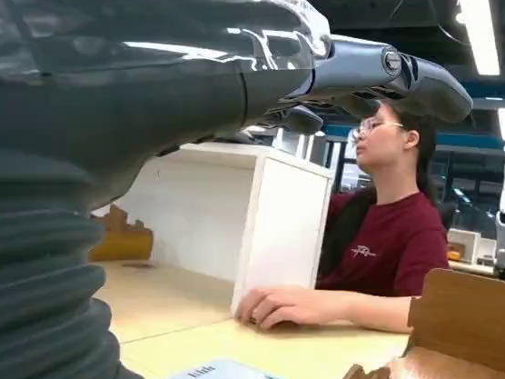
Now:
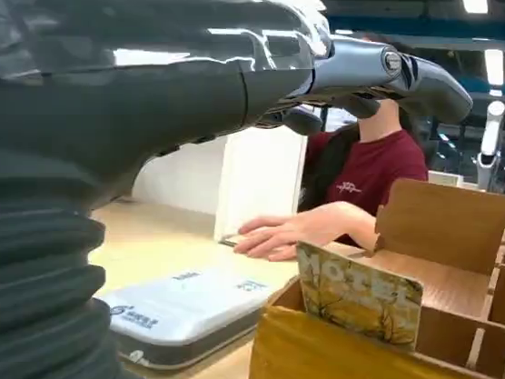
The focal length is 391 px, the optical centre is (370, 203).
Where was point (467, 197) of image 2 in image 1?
out of view
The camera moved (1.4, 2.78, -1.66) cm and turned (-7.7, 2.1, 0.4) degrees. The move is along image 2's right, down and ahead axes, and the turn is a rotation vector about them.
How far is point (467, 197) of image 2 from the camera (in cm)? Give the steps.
Same point in image 1: out of view, so can't triangulate
Estimated depth: about 28.2 cm
